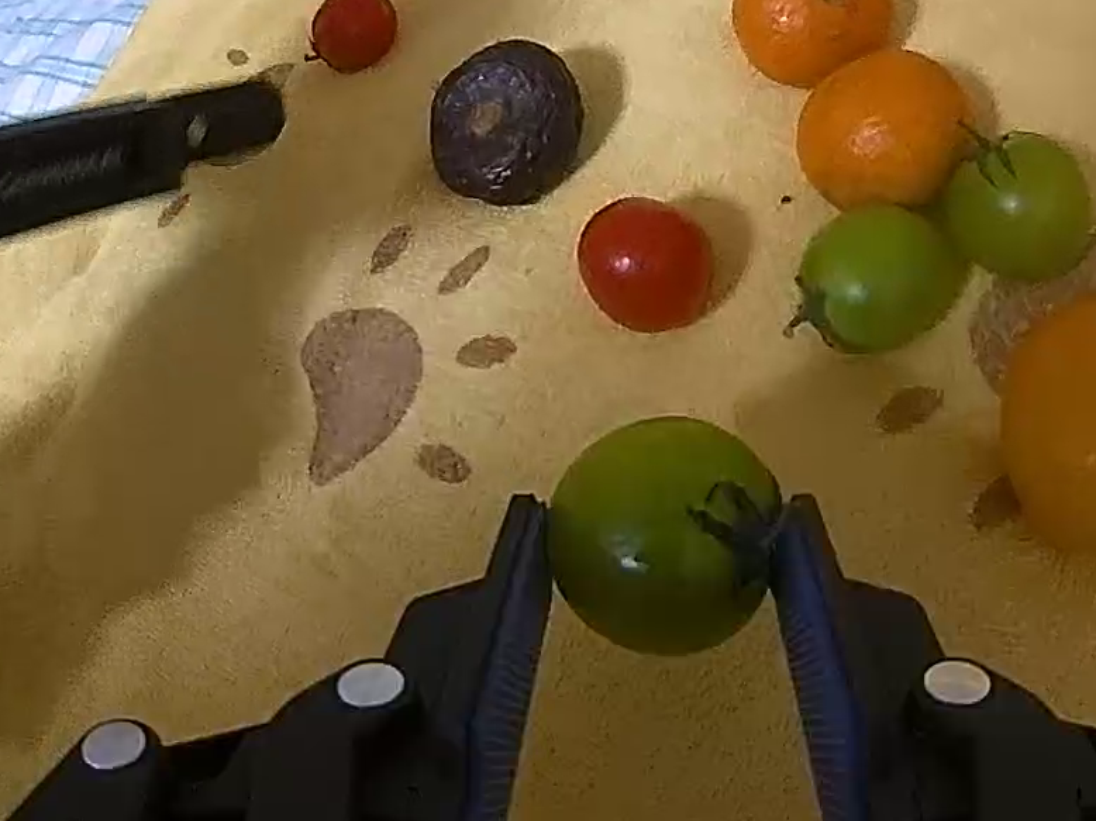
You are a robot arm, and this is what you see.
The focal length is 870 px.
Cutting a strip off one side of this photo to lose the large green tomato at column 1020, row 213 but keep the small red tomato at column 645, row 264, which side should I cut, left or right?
right
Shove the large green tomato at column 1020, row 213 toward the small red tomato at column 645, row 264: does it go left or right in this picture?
left
